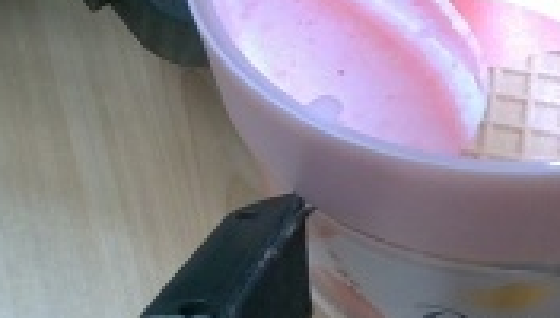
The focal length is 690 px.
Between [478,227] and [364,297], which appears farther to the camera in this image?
[364,297]

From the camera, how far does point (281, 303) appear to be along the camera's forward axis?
0.08 m

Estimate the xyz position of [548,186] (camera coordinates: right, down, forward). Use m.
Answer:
(0.028, 0.003, 0.068)

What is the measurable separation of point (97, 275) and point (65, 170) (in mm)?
46

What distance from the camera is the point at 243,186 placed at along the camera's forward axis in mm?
241

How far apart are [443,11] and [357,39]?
0.037 feet

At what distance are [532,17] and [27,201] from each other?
0.20 m

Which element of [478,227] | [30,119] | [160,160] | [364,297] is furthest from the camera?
[30,119]

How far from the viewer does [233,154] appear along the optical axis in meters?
0.25

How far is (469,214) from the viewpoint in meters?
0.07

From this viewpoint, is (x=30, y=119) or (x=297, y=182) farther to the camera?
(x=30, y=119)

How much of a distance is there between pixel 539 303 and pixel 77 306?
16.5 cm

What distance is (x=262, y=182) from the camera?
24.1 centimetres

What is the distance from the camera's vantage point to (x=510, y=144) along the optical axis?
72 millimetres

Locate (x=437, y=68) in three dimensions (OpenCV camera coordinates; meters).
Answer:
(0.018, -0.011, 0.080)

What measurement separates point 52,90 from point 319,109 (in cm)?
22.2

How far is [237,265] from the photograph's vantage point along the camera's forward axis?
75 millimetres

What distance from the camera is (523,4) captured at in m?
0.08

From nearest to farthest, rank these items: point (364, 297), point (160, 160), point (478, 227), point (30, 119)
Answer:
point (478, 227), point (364, 297), point (160, 160), point (30, 119)

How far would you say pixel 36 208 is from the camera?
0.808 feet

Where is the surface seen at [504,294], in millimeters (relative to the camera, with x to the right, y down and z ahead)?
(28, 17, 84)

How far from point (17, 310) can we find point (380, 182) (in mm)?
174
